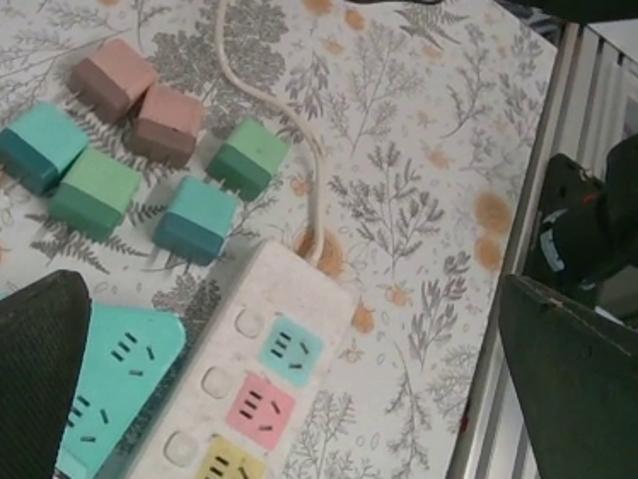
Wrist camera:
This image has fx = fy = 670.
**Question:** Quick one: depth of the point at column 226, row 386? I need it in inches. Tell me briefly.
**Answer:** I'd estimate 15.3 inches.

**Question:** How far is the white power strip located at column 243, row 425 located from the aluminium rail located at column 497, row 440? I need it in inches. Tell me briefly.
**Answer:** My estimate is 8.3 inches.

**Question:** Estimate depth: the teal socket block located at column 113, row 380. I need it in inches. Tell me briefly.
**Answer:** Somewhere near 14.1 inches.

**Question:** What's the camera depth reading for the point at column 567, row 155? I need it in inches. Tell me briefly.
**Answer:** Its depth is about 25.3 inches.

